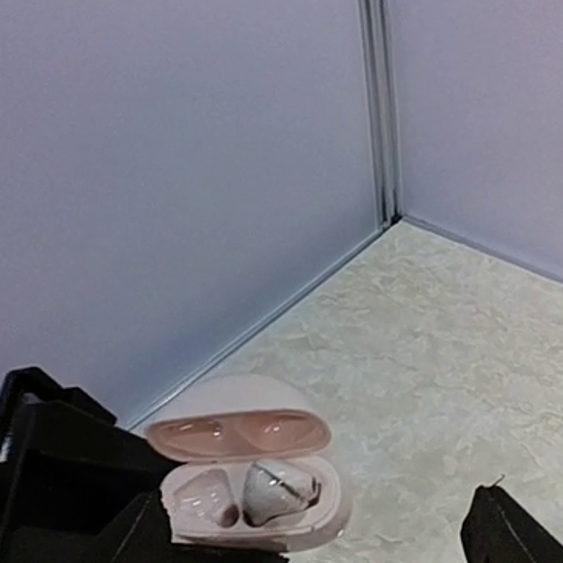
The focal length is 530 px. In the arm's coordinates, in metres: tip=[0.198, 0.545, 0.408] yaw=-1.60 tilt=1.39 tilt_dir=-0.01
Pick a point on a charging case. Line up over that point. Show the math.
Charging case: at (229, 421)
Going straight down, the gripper lands: below the picture
Gap right in the picture ≈ -0.021 m
Gap up in the picture ≈ 0.029 m
Picture right, in the arm's axes = (cos(yaw), sin(yaw)) = (cos(-1.60), sin(-1.60)) = (-0.029, -1.000)
Picture up, in the arm's axes = (-sin(yaw), cos(yaw)) = (1.000, -0.029)
Move = gap right × picture right + gap up × picture up = -0.021 × (-0.029, -1.000) + 0.029 × (1.000, -0.029) = (0.030, 0.020) m
Goal = tip + move = (0.198, 0.545) + (0.030, 0.020) = (0.228, 0.565) m
Distance to move = √(0.030² + 0.020²) = 0.036 m
Lined up before moving (within 0.02 m)? 0.036 ≥ 0.02, so no
